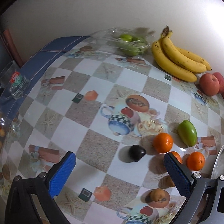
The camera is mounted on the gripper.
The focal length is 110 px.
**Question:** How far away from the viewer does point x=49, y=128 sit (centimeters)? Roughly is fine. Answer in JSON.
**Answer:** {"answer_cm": 20}

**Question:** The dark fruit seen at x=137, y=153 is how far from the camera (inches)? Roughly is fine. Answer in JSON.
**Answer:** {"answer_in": 6}

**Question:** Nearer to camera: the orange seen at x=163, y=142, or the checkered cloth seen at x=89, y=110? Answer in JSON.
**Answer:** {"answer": "orange"}

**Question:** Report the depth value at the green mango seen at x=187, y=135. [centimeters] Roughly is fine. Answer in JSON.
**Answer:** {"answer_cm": 16}

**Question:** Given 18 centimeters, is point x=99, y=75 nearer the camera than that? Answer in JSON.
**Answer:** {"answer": false}

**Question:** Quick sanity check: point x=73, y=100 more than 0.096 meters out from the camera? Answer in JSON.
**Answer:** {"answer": true}

